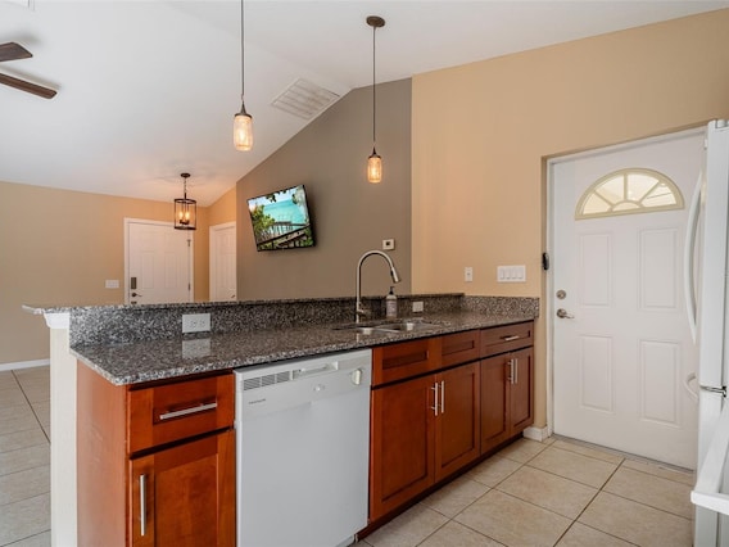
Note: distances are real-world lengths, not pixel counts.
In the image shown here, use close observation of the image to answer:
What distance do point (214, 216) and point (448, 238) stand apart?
451 centimetres

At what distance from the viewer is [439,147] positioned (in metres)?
3.38

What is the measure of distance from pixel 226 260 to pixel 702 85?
5.79m

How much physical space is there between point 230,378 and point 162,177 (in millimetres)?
4967

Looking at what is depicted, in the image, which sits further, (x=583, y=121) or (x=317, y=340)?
(x=583, y=121)

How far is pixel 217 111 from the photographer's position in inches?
160

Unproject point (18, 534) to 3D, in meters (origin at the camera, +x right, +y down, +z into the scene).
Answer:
(-1.54, 1.17, 1.75)

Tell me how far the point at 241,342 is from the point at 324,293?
114 inches

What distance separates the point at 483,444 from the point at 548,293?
1192 mm

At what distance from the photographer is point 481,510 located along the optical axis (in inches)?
77.1

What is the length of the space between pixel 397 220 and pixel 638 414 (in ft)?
7.64

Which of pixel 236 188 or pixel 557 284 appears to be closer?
pixel 557 284

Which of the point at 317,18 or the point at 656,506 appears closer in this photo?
the point at 656,506

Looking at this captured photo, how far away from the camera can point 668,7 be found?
2.24 m

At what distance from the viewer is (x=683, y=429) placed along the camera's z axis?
2.38 meters

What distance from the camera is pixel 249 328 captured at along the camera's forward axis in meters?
1.93

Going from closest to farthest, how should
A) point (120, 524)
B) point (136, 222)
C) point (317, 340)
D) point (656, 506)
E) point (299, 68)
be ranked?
1. point (120, 524)
2. point (317, 340)
3. point (656, 506)
4. point (299, 68)
5. point (136, 222)

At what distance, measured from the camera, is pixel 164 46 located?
124 inches

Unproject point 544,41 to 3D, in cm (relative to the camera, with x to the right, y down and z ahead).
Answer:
(124, -159, 275)

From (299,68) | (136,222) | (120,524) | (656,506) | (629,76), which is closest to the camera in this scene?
(120,524)

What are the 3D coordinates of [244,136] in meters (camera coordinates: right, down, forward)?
(-0.66, -0.75, 2.18)

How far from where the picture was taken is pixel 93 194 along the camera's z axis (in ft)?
17.9

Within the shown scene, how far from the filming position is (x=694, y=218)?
1617 millimetres
